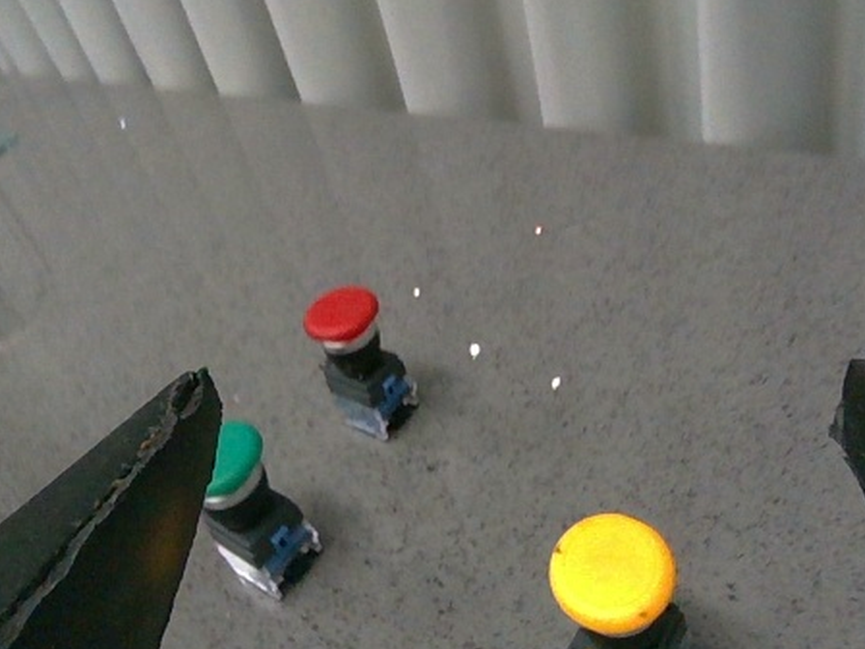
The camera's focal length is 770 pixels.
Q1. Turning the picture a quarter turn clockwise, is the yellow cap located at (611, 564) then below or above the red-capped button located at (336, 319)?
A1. below

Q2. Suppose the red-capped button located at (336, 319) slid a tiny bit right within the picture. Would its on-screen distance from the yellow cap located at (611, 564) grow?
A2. no

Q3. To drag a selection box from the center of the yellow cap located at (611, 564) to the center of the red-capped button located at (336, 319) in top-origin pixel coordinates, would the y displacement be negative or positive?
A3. negative

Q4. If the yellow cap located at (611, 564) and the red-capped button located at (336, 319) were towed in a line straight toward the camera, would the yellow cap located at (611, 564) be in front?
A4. yes

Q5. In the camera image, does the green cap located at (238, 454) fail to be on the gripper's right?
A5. yes

